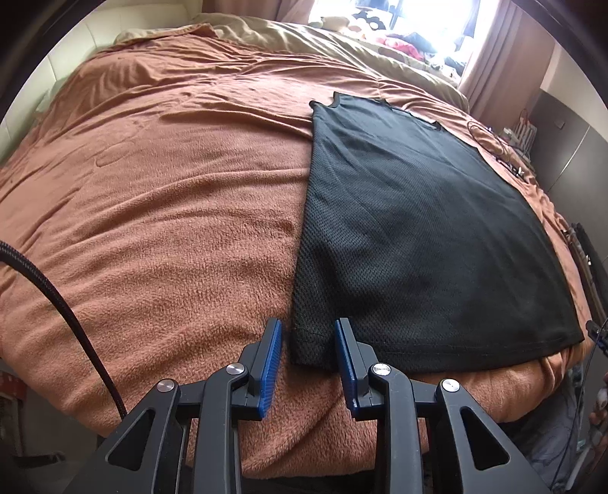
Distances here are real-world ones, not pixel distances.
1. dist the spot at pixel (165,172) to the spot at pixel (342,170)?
16.9 cm
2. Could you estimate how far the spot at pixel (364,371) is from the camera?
7.4 cm
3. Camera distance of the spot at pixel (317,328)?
11.4 cm
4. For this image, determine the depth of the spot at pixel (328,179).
19.6 cm
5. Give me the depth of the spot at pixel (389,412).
5.3 cm
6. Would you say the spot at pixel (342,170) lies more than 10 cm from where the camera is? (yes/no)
yes
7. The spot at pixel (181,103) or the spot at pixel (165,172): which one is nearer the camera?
the spot at pixel (165,172)
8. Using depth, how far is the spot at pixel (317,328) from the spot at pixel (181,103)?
42.0 cm
